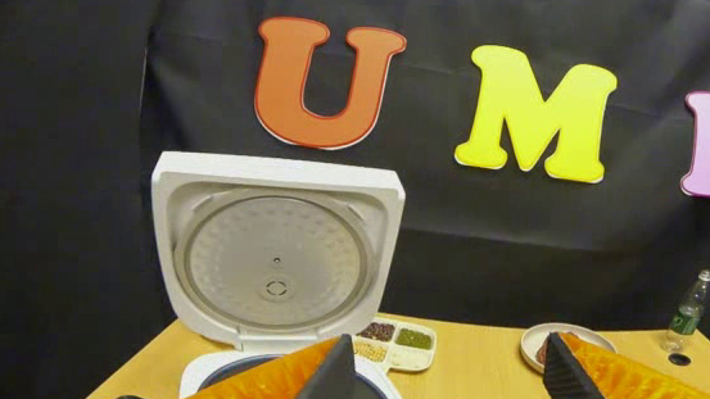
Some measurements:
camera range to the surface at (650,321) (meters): 0.766
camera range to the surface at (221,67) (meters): 0.795
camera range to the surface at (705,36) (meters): 0.613
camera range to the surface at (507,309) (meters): 0.850
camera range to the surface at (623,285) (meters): 0.800
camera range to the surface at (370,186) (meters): 0.354
